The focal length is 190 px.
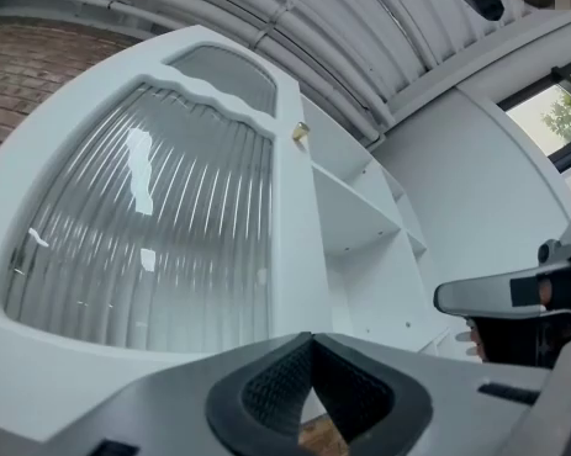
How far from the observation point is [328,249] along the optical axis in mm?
587

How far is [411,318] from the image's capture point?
39.2 centimetres

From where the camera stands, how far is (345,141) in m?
0.60

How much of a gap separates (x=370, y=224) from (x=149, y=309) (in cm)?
49.5

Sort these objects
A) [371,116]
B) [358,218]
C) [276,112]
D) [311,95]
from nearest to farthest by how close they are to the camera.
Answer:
1. [276,112]
2. [358,218]
3. [311,95]
4. [371,116]

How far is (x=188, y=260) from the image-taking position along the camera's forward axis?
0.14 meters

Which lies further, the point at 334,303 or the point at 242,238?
the point at 334,303

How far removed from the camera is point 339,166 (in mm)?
699

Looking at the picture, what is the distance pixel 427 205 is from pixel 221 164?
1279 millimetres

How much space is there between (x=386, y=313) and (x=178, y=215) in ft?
1.81

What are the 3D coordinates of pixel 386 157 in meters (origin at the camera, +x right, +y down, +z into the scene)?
(0.837, -0.621, 1.395)

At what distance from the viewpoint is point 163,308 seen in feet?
0.40

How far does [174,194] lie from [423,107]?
1899mm

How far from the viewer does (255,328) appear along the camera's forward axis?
5.29 inches

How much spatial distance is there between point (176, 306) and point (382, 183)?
686mm

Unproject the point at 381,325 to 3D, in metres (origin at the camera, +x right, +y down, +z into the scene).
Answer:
(0.276, 0.286, 0.451)

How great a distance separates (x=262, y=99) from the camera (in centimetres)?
28.0

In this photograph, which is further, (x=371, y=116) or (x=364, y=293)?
(x=371, y=116)

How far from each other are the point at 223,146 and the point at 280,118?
0.11 meters

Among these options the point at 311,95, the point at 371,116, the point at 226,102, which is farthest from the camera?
the point at 371,116

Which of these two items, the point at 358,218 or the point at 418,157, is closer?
the point at 358,218

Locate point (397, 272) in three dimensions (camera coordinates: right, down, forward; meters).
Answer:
(0.324, 0.128, 0.468)

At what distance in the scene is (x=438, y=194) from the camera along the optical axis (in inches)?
37.53
